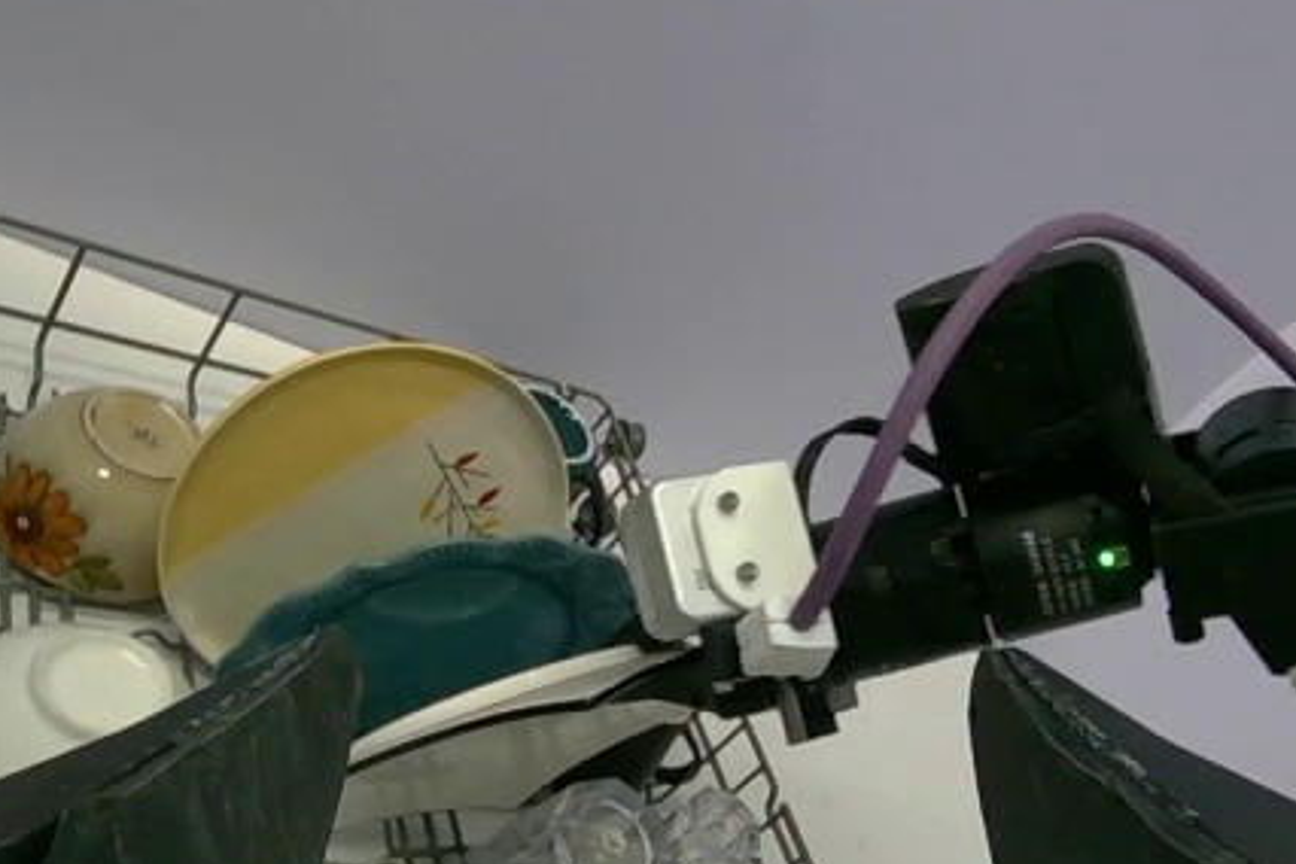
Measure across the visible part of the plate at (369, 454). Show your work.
Actual size ≈ 19.4 cm
Edges: (158, 546), (539, 410)
Size in the image = √((539 − 158)² + (546 − 410)²) = 405 px
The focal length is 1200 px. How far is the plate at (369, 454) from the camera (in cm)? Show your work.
Depth = focal length × actual size / size in the image = 1200 × 19.4 / 405 = 57.5 cm
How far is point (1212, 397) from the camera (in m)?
1.088
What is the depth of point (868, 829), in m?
0.864
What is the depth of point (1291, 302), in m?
1.024
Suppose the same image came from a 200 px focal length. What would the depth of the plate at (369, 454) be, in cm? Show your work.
Depth = focal length × actual size / size in the image = 200 × 19.4 / 405 = 9.6 cm
